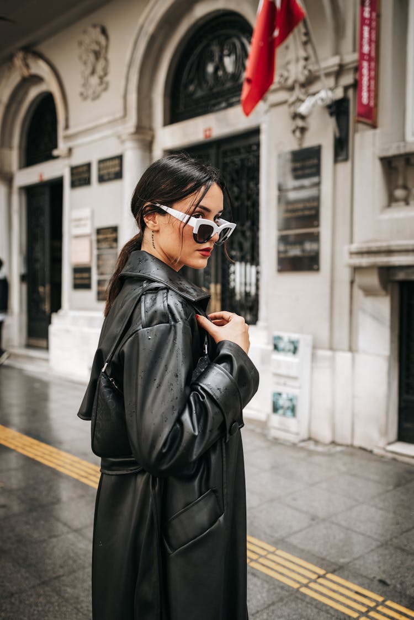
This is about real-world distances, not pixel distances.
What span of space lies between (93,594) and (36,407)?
6515mm

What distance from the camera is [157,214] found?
1.72 metres

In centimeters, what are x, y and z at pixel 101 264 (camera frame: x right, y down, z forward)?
(-194, -84, 1020)

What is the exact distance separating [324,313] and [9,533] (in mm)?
3952

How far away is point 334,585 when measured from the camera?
3320mm

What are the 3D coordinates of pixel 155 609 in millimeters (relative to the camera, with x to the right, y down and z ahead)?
(-147, 864, 1600)

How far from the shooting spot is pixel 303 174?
255 inches

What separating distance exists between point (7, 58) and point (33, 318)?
5877 mm

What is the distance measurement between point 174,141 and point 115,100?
1.64 m

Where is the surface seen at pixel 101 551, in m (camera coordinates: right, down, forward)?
(-0.34, 0.77, 1.77)

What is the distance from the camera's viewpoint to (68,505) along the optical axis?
4.52m

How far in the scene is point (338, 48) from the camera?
20.0 ft

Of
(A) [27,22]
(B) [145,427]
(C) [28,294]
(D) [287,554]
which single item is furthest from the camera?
(C) [28,294]

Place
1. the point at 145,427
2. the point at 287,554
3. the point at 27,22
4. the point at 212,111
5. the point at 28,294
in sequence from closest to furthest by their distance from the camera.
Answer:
the point at 145,427, the point at 287,554, the point at 212,111, the point at 27,22, the point at 28,294

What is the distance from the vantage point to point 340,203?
20.3 ft

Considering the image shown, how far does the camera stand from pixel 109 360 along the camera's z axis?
63.0 inches

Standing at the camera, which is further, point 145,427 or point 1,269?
point 1,269

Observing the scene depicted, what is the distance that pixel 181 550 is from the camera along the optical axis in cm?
156

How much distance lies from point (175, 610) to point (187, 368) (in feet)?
2.27

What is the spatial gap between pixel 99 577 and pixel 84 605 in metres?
1.57

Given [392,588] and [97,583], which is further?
[392,588]

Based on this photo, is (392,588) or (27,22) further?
(27,22)

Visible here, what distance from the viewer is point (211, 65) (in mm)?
8586
